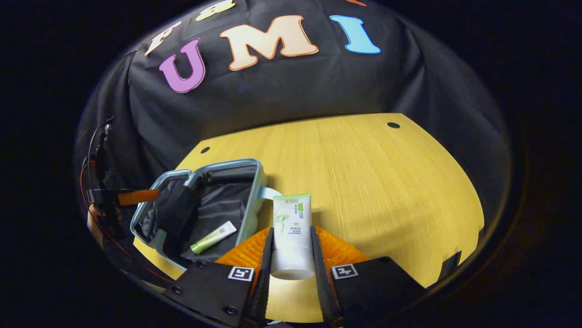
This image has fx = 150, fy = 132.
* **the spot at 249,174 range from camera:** 13.8 inches
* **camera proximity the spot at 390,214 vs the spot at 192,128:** the spot at 390,214
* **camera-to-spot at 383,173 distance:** 12.7 inches
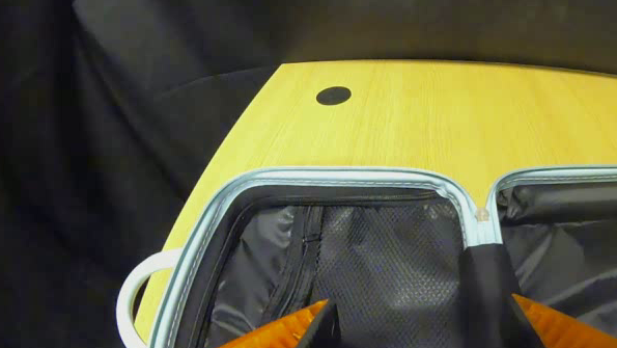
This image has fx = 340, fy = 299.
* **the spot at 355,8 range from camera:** 19.4 inches
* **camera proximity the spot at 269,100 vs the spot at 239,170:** the spot at 239,170
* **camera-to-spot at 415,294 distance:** 8.4 inches
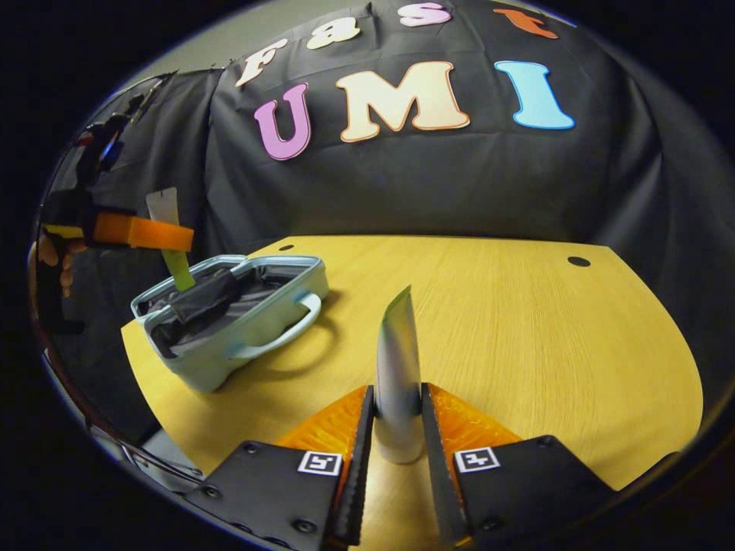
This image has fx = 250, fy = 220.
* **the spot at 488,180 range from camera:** 21.5 inches
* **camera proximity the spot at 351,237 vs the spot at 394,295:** the spot at 394,295
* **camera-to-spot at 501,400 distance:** 7.4 inches
